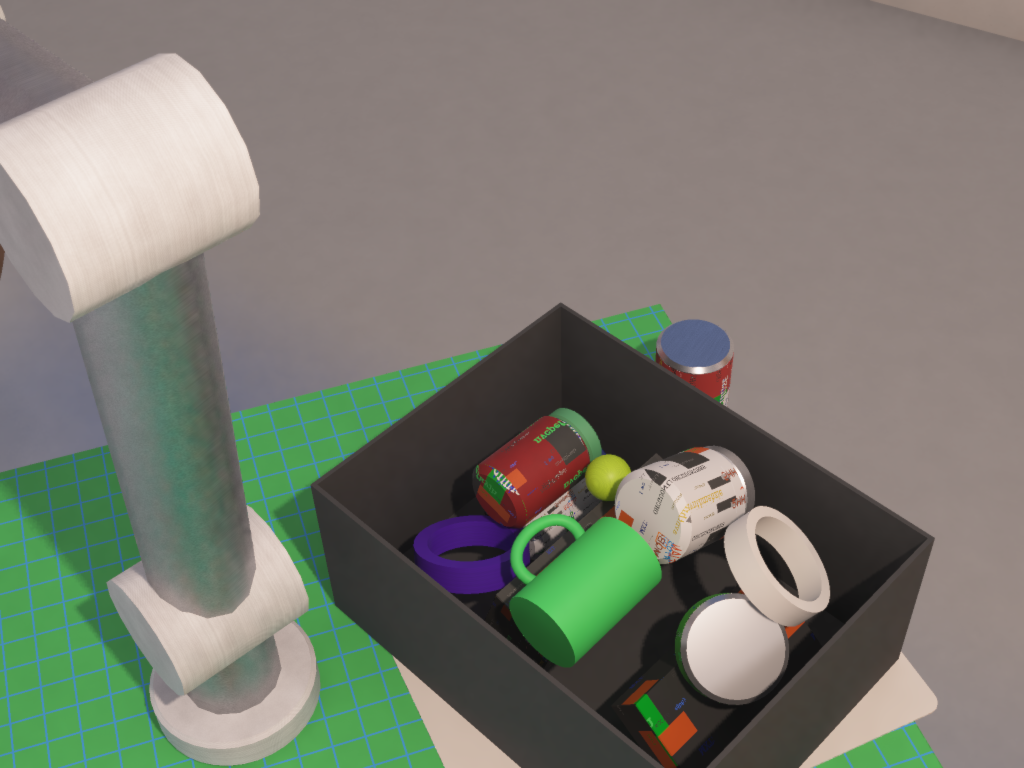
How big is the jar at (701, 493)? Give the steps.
Real size ≈ 11.1 cm
Edge pixels: (631, 527), (747, 471)
Size in the image = √((747 − 631)² + (527 − 471)²) = 129 px
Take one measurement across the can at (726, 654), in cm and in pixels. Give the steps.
Real size ≈ 7.9 cm
Edge pixels: (697, 691), (761, 612)
Size in the image = √((761 − 697)² + (691 − 612)²) = 102 px
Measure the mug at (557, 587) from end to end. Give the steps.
Real size ≈ 11.8 cm
Edge pixels: (518, 626), (624, 523)
Size in the image = √((624 − 518)² + (626 − 523)²) = 148 px
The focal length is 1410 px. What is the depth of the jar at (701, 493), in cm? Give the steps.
Depth = focal length × real size ÷ size in the image = 1410 × 11.1 ÷ 129 = 121.3 cm
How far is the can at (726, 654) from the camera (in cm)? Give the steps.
Depth = focal length × real size ÷ size in the image = 1410 × 7.9 ÷ 102 = 109.2 cm
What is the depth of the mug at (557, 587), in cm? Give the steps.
Depth = focal length × real size ÷ size in the image = 1410 × 11.8 ÷ 148 = 112.4 cm
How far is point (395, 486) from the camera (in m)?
1.243
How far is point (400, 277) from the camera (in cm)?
275.2
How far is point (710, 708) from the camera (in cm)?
111.8
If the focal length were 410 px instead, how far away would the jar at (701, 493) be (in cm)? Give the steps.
Depth = focal length × real size ÷ size in the image = 410 × 11.1 ÷ 129 = 35.3 cm
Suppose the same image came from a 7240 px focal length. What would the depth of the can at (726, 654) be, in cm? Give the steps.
Depth = focal length × real size ÷ size in the image = 7240 × 7.9 ÷ 102 = 560.7 cm
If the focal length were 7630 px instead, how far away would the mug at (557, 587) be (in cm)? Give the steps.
Depth = focal length × real size ÷ size in the image = 7630 × 11.8 ÷ 148 = 608.3 cm
